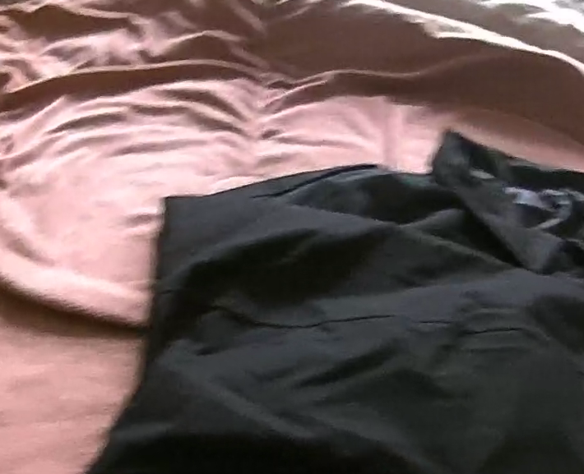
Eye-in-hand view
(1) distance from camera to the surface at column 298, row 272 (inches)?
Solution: 9.9
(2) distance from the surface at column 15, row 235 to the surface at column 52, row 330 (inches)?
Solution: 3.8
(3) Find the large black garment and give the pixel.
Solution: column 416, row 324
